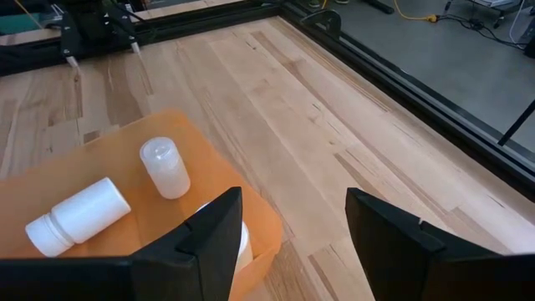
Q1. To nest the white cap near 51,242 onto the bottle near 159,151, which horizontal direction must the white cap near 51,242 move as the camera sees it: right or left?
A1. right

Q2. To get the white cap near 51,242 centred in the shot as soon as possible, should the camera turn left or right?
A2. left

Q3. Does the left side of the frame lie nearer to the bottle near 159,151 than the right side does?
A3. yes

